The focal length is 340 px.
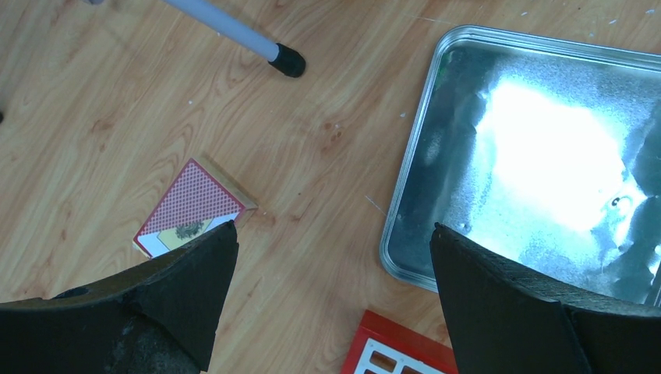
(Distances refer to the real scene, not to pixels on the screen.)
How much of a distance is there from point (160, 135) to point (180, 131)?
0.02 meters

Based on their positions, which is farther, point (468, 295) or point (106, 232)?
point (106, 232)

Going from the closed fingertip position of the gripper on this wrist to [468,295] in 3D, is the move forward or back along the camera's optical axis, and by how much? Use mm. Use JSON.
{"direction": "back", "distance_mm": 42}

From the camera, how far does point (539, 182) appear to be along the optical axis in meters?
0.23

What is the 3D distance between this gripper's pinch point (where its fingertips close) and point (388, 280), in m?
0.12

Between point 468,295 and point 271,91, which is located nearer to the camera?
point 468,295

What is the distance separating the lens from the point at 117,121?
0.31 meters

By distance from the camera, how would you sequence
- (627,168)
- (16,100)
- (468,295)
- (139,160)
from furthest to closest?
(16,100) > (139,160) > (627,168) > (468,295)

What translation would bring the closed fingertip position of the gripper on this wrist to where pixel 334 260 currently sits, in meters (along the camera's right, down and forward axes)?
(-0.001, 0.038, 0.116)

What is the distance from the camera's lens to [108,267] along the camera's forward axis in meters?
0.32

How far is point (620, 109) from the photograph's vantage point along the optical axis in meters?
0.22

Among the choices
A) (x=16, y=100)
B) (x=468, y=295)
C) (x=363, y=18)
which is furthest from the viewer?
(x=16, y=100)

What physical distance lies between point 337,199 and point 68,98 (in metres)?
0.29

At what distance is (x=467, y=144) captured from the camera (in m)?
0.24

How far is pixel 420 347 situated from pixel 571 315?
19.2 centimetres

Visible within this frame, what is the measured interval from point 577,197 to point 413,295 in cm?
13.1

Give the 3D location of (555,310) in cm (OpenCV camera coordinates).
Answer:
(4.3, 2.4, 6.6)

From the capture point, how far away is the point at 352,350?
0.757 ft

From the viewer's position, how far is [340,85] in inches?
10.39

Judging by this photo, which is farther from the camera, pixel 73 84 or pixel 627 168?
pixel 73 84

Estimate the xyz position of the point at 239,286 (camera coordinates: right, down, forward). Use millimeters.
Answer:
(-82, 81, 284)

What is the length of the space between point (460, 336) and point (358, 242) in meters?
0.15

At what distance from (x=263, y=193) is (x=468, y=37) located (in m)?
0.20

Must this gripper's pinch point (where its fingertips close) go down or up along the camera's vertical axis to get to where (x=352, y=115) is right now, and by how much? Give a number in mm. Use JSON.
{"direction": "up", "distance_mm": 75}

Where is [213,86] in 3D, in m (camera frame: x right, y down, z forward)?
(-0.106, -0.090, 0.289)

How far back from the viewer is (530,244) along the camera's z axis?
0.23m

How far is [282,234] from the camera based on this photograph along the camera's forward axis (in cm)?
27.5
